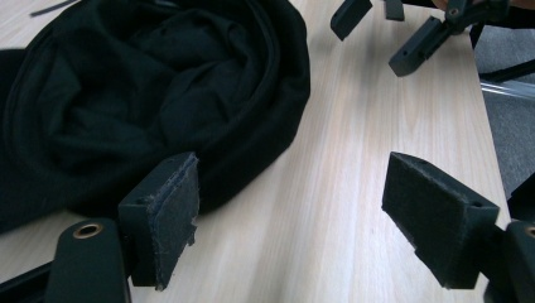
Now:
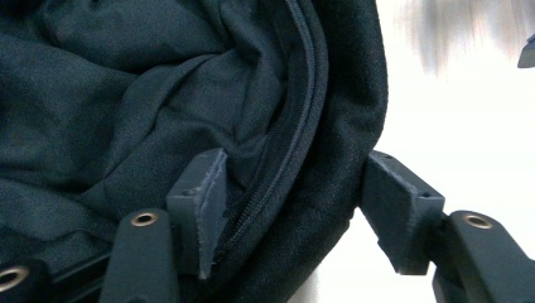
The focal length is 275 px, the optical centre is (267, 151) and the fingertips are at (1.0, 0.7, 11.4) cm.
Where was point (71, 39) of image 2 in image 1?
[148, 50]
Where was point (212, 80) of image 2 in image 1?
[221, 73]
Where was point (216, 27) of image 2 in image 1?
[226, 46]
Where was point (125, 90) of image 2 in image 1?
[172, 79]
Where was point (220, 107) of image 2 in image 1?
[224, 86]
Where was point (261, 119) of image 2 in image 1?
[246, 92]
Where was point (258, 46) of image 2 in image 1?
[246, 54]
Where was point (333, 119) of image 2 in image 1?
[282, 85]
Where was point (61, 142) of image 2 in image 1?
[137, 99]
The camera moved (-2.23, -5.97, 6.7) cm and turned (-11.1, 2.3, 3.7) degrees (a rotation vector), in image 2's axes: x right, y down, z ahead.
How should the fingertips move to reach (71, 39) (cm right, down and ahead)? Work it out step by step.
In image 1: (148, 50)
Lens distortion: small
Corrected for the turn = (148, 50) rotated by (11.1, -2.3, -3.7) degrees = (113, -9)
Shift in y = -9 − 39 = -48 px
Pixels from centre = -9 − 151 = -160 px
Depth = (focal length × move down − pixels from centre × move ahead) ÷ shift = (275 × (-5.97) − (-160) × 6.7) ÷ (-48) = (-1641.75 − (-1072)) ÷ (-48) = -569.75 ÷ (-48) = 11.9 cm
Right of the camera = (x − centre x) × depth ÷ focal length = (71 − 267) × 11.9 ÷ 275 = -8.5 cm
Down from the camera = (y − centre y) × depth ÷ focal length = (39 − 151) × 11.9 ÷ 275 = -4.8 cm
From the fingertips = (right, down, depth) − fingertips = (-8.5, -4.8, 11.9) − (1.0, 0.7, 11.4) = (-9.5, -5.5, 0.5) cm
Between the fingers? no
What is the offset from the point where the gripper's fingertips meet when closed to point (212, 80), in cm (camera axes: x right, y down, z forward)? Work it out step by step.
In image 1: (221, 73)
Lens distortion: small
Corrected for the turn = (221, 73) rotated by (11.1, -2.3, -3.7) degrees = (198, 14)
Shift in y = 14 − 80 = -66 px
Pixels from centre = 14 − 151 = -137 px
Depth = (focal length × move down − pixels from centre × move ahead) ÷ shift = (275 × (-5.97) − (-137) × 6.7) ÷ (-66) = (-1641.75 − (-917.9)) ÷ (-66) = -723.85 ÷ (-66) = 11.0 cm
Right of the camera = (x − centre x) × depth ÷ focal length = (212 − 267) × 11.0 ÷ 275 = -2.2 cm
Down from the camera = (y − centre y) × depth ÷ focal length = (80 − 151) × 11.0 ÷ 275 = -2.8 cm
From the fingertips = (right, down, depth) − fingertips = (-2.2, -2.8, 11.0) − (1.0, 0.7, 11.4) = (-3.2, -3.5, -0.4) cm
Between the fingers? no
